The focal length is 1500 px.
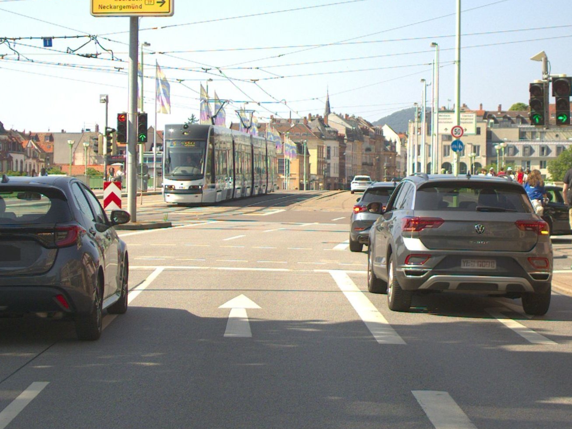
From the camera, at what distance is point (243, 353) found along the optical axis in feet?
41.3

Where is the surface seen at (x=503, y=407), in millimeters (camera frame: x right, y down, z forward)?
(1438, 1268, 9992)

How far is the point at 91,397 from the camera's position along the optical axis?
10.1m

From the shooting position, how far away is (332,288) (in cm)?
1990

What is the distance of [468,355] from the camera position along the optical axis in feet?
42.2

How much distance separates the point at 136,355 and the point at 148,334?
5.31ft

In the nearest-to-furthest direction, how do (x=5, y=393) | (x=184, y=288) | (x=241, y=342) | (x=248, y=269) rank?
(x=5, y=393) < (x=241, y=342) < (x=184, y=288) < (x=248, y=269)

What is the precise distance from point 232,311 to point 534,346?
3946 millimetres

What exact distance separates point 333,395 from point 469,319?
19.7 feet

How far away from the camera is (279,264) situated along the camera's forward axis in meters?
25.0

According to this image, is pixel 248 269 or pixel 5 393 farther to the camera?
pixel 248 269

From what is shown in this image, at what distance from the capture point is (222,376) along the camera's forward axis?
1124cm

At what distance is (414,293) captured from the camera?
53.8ft

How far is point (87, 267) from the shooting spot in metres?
12.5

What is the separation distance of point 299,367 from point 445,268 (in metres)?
4.44

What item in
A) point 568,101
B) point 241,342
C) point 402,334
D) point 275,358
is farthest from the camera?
point 568,101

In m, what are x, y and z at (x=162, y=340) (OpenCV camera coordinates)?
(-1.11, 1.13, 13.56)

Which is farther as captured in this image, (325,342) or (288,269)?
(288,269)

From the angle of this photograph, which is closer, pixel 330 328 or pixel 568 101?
pixel 330 328

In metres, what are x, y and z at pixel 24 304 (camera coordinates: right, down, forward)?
(-2.16, 0.74, 12.36)

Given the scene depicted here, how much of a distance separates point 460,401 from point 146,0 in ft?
106

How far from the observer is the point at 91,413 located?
9.44m

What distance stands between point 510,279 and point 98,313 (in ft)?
16.8
